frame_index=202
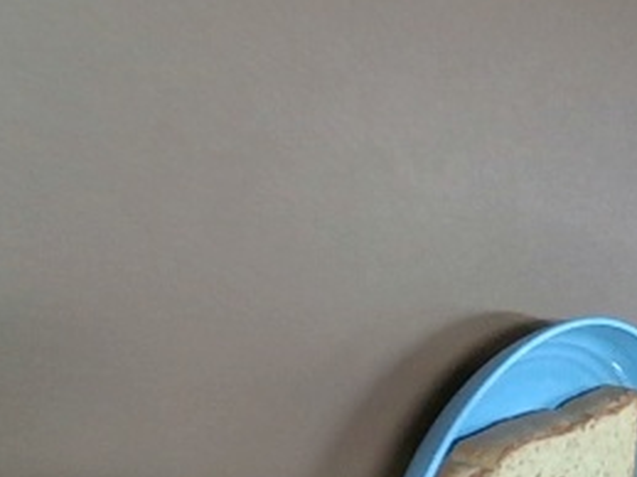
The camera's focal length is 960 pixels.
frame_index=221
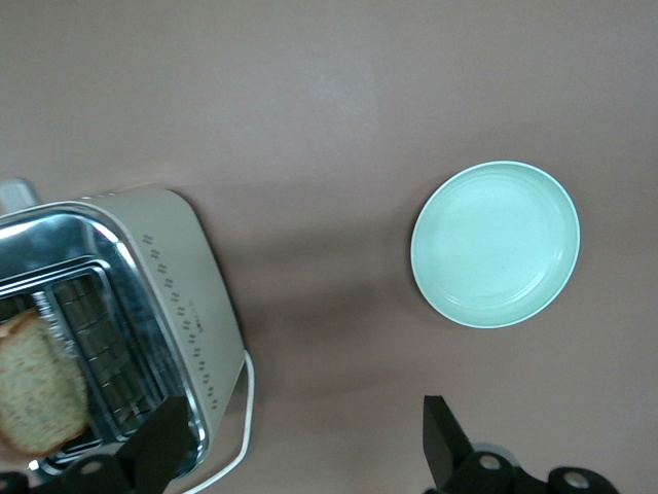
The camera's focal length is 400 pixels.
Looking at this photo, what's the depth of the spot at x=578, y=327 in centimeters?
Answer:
51.3
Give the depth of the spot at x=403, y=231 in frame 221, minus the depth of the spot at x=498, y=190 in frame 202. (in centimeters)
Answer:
11.2
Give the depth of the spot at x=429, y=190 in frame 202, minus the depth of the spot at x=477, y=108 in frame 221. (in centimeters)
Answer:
-10.5
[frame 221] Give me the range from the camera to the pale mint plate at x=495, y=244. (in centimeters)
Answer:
47.8
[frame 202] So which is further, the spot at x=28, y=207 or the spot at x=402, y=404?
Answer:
spot at x=402, y=404
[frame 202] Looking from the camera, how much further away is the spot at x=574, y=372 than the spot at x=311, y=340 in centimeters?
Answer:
8.2
